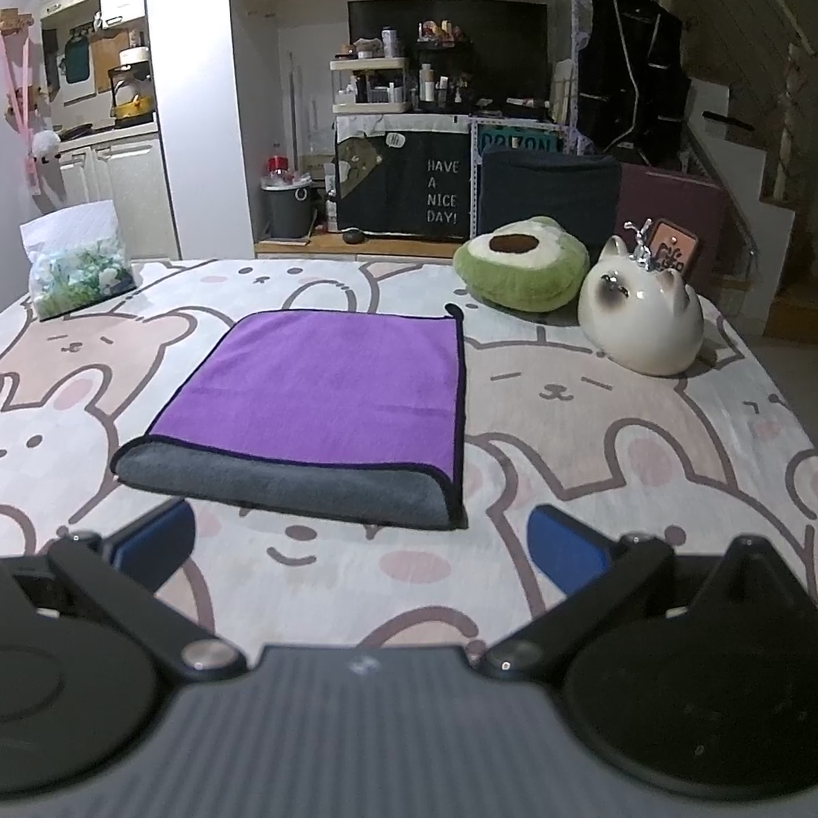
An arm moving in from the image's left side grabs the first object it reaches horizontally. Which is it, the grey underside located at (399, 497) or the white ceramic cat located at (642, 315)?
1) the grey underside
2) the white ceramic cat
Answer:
1
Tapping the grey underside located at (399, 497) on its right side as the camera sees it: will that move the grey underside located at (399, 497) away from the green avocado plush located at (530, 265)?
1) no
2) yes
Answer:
2
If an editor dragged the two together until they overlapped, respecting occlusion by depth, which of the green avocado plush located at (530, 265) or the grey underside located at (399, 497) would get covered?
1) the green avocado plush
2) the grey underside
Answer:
1
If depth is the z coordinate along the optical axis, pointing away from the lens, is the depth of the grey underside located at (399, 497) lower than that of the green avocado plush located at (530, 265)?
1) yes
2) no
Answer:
1
